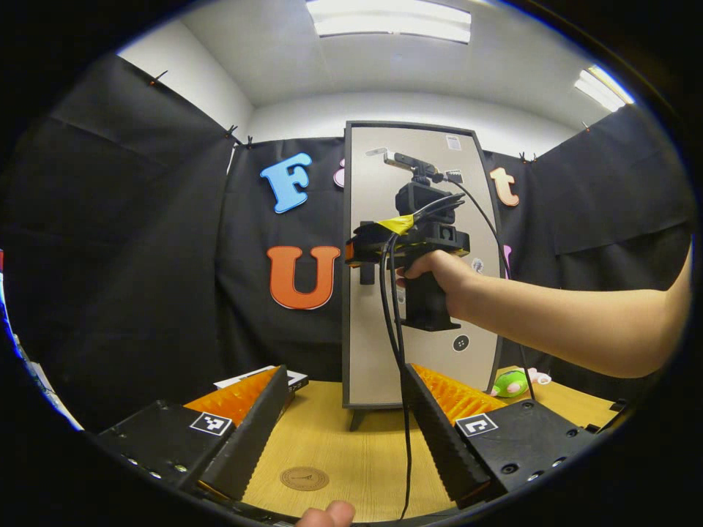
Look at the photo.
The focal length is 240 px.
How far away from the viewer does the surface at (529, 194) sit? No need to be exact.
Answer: I'd say 102 centimeters.
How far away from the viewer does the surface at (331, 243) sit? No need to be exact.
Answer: I'd say 104 centimeters.
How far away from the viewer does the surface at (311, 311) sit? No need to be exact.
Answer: I'd say 98 centimeters.
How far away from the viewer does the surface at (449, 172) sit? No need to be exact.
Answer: I'd say 51 centimeters.
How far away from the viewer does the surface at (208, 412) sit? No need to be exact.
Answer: I'd say 7 centimeters.
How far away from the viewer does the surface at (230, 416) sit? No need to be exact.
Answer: I'd say 7 centimeters.
